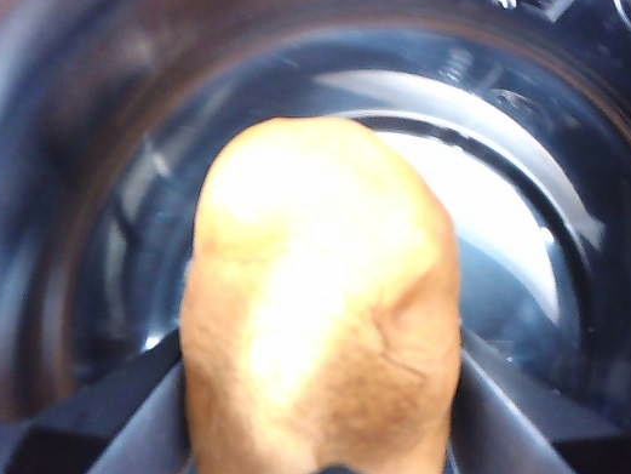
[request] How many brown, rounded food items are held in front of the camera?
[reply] Only one
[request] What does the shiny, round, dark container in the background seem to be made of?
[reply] It seems to be made of smooth, polished metal.
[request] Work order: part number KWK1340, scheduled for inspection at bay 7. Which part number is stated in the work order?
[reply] The part number stated in the work order is KWK1340.
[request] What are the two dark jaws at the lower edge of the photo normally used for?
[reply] Gripping and holding objects
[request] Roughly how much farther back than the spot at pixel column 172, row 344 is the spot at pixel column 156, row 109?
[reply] about 6.0 centimeters
